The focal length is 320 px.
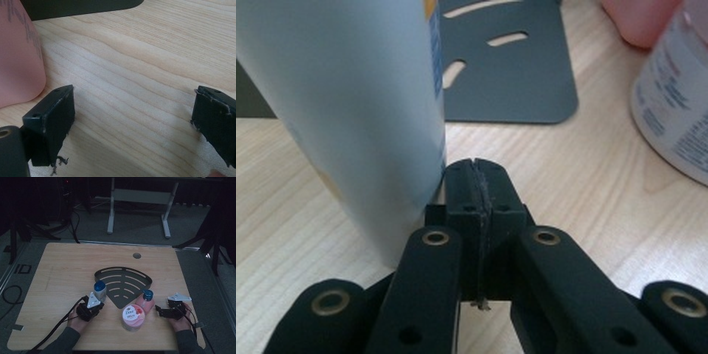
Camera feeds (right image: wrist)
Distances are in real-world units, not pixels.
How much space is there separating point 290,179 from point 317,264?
1.81 inches

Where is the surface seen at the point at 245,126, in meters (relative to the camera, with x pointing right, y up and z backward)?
(-0.120, 0.027, -0.158)

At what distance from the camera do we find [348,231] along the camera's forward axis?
5.15 inches

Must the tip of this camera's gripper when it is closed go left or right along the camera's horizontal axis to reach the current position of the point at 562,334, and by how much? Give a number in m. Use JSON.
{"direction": "right", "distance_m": 0.016}

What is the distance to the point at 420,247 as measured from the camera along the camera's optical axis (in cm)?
6.7

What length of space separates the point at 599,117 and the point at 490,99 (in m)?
0.056

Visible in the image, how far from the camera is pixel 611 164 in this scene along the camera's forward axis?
0.153 m

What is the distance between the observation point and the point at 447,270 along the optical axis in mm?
61

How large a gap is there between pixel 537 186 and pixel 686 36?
0.080m

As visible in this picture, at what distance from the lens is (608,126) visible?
165 millimetres

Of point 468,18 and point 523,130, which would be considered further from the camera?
point 468,18

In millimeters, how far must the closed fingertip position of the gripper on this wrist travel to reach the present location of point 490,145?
49

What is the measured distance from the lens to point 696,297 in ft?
0.200

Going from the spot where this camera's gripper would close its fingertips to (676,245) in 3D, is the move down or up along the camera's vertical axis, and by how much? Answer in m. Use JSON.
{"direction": "down", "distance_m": 0.020}

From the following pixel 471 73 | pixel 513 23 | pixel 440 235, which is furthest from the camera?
pixel 513 23

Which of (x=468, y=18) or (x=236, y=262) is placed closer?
(x=236, y=262)

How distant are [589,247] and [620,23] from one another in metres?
0.141

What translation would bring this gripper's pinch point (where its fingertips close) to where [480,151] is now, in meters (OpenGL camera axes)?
(0.005, 0.020, -0.041)

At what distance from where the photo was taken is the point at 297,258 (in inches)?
4.87

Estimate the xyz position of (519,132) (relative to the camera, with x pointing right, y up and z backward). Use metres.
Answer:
(0.023, 0.022, -0.161)

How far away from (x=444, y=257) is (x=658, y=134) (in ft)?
0.424

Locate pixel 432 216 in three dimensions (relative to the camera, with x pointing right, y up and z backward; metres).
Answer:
(-0.010, -0.010, -0.084)

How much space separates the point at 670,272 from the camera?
129 millimetres

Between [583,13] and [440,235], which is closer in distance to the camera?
[440,235]

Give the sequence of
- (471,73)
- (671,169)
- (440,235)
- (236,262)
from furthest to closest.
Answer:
1. (471,73)
2. (671,169)
3. (236,262)
4. (440,235)

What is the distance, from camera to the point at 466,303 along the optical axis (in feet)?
0.385

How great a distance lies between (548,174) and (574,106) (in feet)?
0.144
